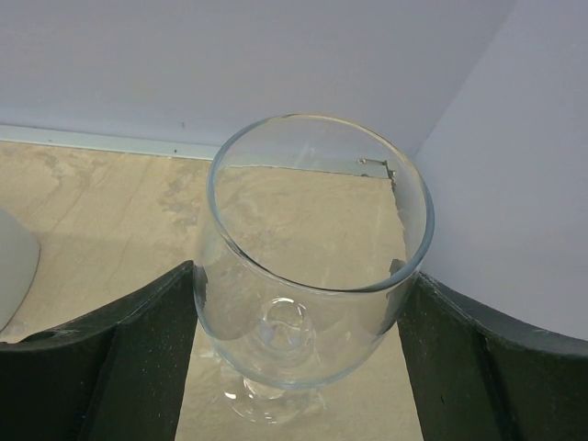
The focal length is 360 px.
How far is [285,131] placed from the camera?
0.481 ft

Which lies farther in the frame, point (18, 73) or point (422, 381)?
point (18, 73)

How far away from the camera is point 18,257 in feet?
0.876

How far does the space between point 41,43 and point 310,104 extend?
0.246 m

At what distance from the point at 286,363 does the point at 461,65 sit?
33.2 cm

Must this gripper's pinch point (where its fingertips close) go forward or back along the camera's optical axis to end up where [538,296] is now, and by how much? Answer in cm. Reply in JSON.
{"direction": "forward", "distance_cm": 9.9}

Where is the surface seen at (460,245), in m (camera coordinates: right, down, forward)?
(0.151, 0.019, 0.341)

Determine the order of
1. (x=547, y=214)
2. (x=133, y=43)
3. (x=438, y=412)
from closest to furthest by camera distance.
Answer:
(x=438, y=412) → (x=547, y=214) → (x=133, y=43)

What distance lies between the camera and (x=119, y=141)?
0.378m

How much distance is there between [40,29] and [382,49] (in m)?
0.294

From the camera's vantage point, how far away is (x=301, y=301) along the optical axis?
0.116m

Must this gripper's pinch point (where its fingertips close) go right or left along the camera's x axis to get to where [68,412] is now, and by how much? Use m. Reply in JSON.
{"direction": "left", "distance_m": 0.041}

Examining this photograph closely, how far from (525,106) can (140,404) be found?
31.5cm

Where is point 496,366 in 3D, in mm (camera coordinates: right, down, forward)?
(39, 28, 71)

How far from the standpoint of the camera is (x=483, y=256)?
309 mm

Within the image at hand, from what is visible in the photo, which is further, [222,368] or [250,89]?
[250,89]

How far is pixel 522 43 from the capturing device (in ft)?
0.932

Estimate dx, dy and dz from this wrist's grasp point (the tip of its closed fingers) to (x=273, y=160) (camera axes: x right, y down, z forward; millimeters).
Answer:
(-10, -46, 5)

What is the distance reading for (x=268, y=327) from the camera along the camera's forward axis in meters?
0.126

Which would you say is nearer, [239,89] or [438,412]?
[438,412]

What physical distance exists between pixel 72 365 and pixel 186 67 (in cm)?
32.8

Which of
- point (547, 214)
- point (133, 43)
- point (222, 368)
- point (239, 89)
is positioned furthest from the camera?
point (239, 89)

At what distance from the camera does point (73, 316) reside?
27.6 centimetres

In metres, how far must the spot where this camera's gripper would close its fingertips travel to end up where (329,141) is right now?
0.055

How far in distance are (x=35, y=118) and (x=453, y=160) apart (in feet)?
1.421

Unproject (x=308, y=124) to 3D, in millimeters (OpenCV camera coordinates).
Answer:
(3, -41, 147)

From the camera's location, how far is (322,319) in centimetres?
12.0
